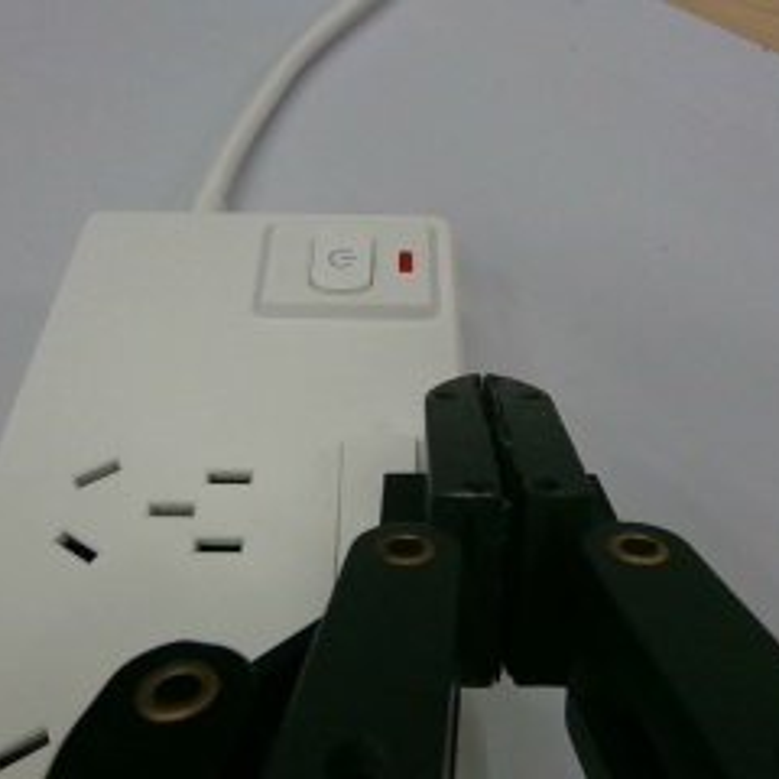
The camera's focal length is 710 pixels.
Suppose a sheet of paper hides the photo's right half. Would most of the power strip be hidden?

No.

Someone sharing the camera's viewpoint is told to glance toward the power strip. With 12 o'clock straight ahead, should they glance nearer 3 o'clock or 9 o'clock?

9 o'clock.

